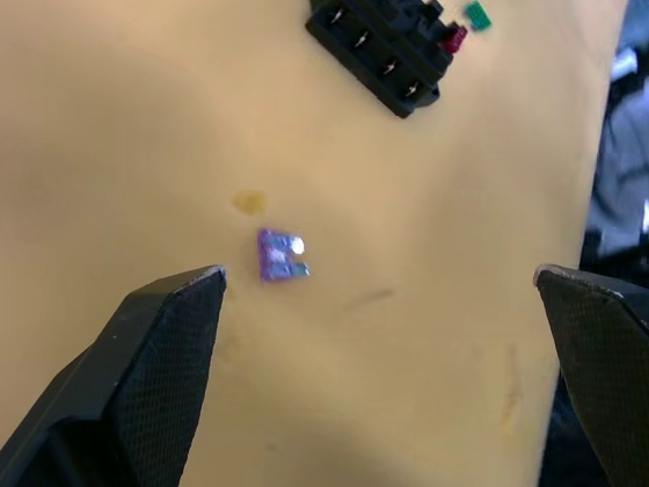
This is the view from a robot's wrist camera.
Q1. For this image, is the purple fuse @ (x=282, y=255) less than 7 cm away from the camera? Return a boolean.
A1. false

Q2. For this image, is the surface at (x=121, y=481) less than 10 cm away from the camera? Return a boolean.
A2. true

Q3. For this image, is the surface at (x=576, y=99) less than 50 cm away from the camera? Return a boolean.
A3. true

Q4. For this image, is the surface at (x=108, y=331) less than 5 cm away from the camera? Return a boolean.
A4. false

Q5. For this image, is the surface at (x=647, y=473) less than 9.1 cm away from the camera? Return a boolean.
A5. true

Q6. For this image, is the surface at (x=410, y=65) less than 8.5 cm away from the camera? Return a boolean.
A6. false

